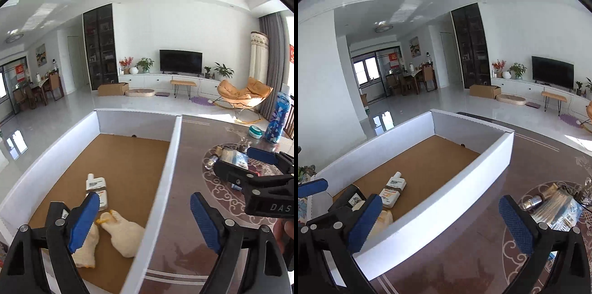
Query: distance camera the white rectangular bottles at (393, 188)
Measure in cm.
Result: 30.4
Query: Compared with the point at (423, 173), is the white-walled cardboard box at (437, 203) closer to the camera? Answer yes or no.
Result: Yes.
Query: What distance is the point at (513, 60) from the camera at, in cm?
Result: 221.7
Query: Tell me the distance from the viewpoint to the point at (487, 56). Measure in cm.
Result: 250.8
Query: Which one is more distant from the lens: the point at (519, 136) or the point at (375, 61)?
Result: point at (375, 61)
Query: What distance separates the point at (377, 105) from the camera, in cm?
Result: 401.6
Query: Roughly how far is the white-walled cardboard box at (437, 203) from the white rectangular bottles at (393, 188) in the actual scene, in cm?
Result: 17.3
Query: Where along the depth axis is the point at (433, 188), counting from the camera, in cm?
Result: 31.1
